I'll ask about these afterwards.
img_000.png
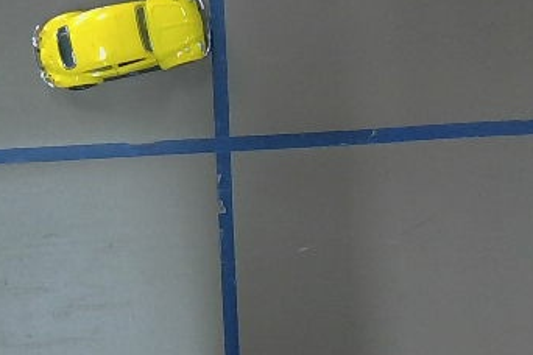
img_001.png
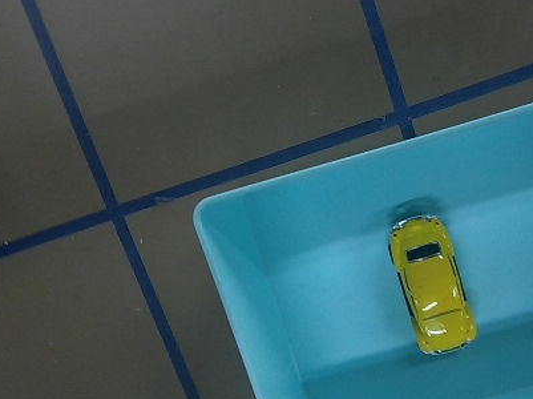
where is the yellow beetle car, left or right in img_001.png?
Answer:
right
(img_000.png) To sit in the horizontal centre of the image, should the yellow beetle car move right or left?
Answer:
right
